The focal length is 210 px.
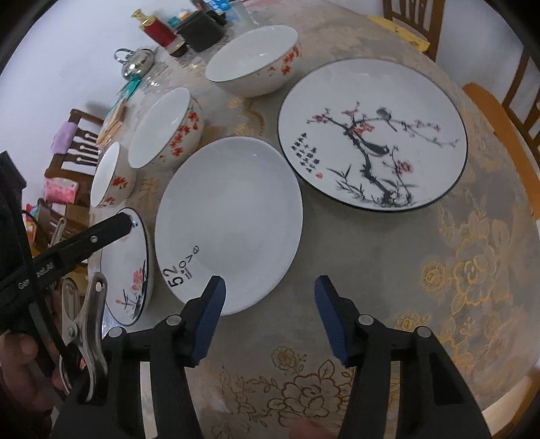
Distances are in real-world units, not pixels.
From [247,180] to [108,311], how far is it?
396 millimetres

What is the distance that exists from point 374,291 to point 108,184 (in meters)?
0.375

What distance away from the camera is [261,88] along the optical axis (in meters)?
0.194

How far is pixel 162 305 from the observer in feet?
0.777

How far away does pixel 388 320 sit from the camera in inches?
5.45

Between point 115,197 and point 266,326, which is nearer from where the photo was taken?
point 266,326

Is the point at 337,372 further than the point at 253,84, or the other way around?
the point at 253,84

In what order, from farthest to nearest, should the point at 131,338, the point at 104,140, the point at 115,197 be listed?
1. the point at 104,140
2. the point at 115,197
3. the point at 131,338

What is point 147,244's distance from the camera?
0.728 ft

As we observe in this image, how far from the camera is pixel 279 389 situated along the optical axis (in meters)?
0.160

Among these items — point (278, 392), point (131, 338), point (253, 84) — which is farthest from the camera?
point (253, 84)

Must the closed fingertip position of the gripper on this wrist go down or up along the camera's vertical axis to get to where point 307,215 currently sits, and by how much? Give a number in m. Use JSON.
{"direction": "up", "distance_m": 0.046}

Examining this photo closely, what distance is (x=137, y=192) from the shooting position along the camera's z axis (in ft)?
1.026

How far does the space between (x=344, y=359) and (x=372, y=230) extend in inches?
4.74

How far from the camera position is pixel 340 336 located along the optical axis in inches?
2.82

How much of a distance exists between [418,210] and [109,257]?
44.6 centimetres

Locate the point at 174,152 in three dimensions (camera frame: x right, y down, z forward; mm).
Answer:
(-112, -85, 211)

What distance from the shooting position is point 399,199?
5.39 inches

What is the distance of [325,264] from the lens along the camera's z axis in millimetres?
170

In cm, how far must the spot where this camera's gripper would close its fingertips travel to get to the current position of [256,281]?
4.6

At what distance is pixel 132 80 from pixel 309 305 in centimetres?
91.5

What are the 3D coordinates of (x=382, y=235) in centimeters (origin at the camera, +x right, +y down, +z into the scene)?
(9.2, 0.7, 15.4)

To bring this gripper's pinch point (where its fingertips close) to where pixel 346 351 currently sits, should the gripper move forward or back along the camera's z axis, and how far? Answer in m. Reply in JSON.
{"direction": "back", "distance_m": 0.067}

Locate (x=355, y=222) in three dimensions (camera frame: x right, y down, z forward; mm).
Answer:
(71, -4, 165)

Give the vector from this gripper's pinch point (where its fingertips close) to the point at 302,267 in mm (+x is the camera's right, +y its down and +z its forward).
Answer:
(27, -1, 48)

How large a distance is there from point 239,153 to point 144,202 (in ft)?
0.657

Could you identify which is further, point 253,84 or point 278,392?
point 253,84
